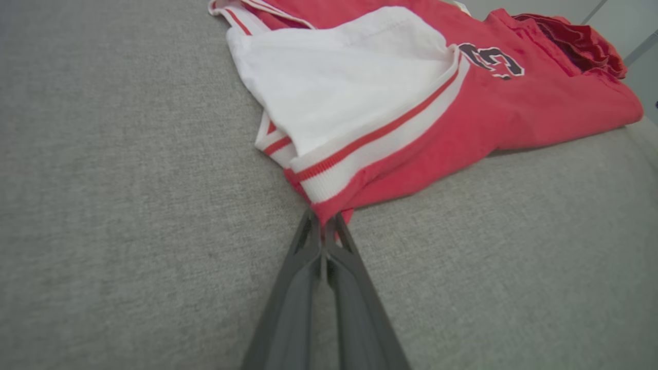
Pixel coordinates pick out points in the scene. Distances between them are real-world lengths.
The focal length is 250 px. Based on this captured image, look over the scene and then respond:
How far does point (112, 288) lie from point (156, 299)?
1.3 centimetres

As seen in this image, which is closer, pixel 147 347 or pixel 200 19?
pixel 147 347

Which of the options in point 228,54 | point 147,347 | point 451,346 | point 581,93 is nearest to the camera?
point 147,347

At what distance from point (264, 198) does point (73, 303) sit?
67 mm

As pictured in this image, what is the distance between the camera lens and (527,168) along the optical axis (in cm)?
16.3

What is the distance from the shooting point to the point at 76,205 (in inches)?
3.28

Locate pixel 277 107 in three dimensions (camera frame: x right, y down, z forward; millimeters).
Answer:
(-25, -43, 121)

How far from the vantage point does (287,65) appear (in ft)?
0.468

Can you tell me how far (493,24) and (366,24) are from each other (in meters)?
0.241

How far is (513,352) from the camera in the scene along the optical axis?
104 mm

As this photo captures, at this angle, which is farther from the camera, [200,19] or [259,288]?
[200,19]

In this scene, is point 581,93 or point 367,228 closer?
point 367,228

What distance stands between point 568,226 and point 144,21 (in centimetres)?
29.2

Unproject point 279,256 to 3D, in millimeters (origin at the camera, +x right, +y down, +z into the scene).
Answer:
(-18, 22, 93)

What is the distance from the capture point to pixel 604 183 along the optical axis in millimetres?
186

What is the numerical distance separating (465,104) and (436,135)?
0.127 feet

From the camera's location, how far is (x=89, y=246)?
0.078 m

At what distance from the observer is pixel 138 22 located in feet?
0.485

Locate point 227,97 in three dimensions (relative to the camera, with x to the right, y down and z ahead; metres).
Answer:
(-0.052, -0.051, 0.127)

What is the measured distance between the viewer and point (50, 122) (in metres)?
0.096

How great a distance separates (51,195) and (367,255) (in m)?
0.117

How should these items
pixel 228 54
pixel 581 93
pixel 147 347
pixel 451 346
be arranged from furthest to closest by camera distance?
pixel 581 93
pixel 228 54
pixel 451 346
pixel 147 347

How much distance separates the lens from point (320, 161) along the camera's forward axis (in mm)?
97
